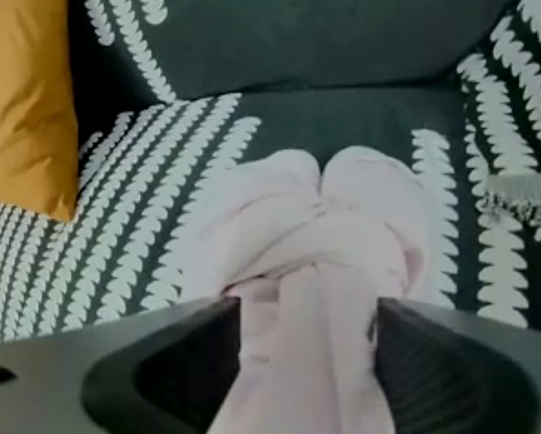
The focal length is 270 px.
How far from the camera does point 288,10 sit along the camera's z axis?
11.50 inches

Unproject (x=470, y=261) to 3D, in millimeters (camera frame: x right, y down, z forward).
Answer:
(168, 45, 203)

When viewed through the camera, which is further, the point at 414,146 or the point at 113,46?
the point at 113,46

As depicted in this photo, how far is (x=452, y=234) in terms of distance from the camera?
0.217 meters

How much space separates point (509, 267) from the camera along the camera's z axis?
0.184m

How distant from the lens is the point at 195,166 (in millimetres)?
370

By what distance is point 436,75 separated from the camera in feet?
0.983

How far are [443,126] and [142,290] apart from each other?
0.386 meters

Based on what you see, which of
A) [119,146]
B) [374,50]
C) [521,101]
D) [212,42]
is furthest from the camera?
[119,146]

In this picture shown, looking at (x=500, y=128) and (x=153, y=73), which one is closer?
(x=500, y=128)

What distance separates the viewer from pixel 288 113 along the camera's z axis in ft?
1.203

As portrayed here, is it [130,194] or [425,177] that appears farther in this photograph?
[130,194]

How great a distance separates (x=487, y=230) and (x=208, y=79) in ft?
1.457

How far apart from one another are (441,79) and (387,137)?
139 millimetres

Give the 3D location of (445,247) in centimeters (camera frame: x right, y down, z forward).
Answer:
(15.2, 3.2, 21.7)

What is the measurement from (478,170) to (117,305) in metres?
0.414

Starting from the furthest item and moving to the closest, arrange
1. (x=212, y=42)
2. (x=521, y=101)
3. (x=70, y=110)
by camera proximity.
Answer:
(x=70, y=110), (x=212, y=42), (x=521, y=101)

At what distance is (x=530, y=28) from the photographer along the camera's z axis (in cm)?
17.4

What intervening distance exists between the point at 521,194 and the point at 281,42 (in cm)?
34.5

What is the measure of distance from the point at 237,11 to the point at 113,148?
35.5 centimetres

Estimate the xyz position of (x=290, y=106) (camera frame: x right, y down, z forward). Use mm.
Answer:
(27, -158, 373)

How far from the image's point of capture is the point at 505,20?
206mm

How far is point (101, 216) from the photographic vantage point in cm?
39.2
